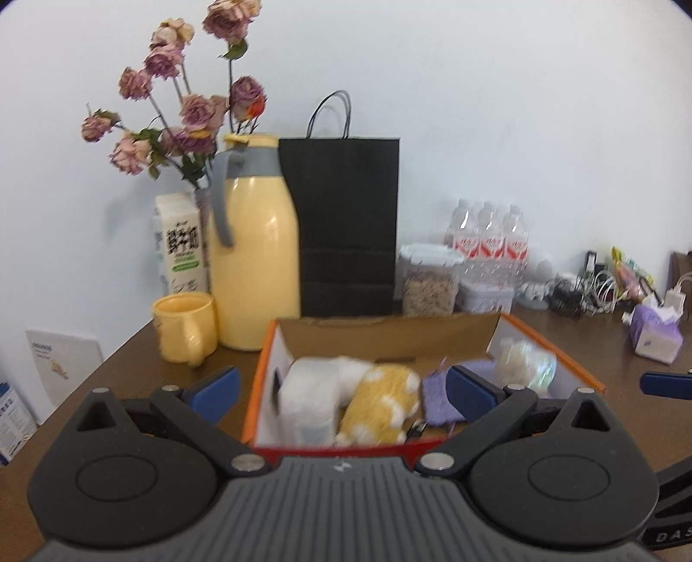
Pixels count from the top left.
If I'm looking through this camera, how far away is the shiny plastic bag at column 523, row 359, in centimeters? 25.8cm.
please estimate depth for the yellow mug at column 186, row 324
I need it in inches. 15.0in.
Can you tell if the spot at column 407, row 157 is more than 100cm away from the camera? No.
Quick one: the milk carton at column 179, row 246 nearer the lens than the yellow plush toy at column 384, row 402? No.
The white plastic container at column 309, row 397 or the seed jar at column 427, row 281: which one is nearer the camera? The white plastic container.
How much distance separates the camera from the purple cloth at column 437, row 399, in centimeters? 33.0cm.
